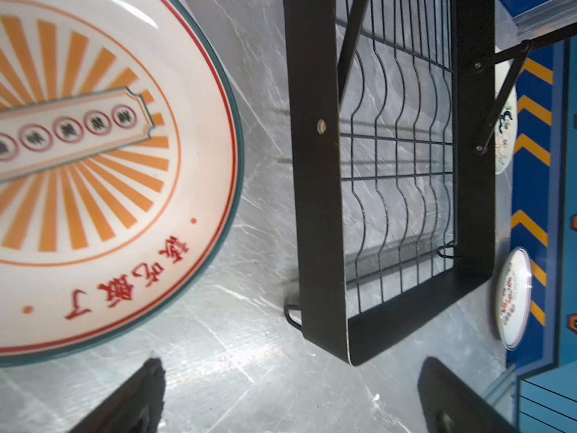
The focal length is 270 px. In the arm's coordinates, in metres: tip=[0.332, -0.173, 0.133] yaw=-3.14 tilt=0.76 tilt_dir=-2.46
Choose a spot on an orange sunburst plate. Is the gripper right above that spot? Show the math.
Orange sunburst plate: pixel (64, 170)
Going straight down, the gripper lands at: (188, 294)
Gap right in the picture ≈ -0.066 m
Gap up in the picture ≈ 0.075 m
Picture right, in the arm's axes = (cos(yaw), sin(yaw)) = (cos(-3.14), sin(-3.14)) = (-1.000, -0.002)
Picture up, in the arm's axes = (-sin(yaw), cos(yaw)) = (0.002, -1.000)
Move = gap right × picture right + gap up × picture up = -0.066 × (-1.000, -0.002) + 0.075 × (0.002, -1.000) = (0.066, -0.075) m
New position = tip + move = (0.332, -0.173) + (0.066, -0.075) = (0.398, -0.248) m
Distance to move = √(0.066² + (-0.075)²) = 0.100 m
Lined up (within 0.02 m)? 0.100 ≥ 0.02, so no
